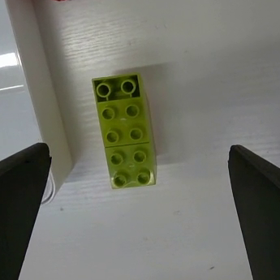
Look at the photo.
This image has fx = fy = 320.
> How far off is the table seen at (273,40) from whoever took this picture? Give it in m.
0.227m
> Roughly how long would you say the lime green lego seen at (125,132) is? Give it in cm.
7.6cm
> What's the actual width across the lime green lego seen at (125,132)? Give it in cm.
3.3cm
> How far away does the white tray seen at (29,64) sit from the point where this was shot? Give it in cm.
21.1cm
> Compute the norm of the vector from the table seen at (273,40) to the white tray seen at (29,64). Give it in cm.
17.0cm
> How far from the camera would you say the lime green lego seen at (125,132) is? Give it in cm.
21.0cm
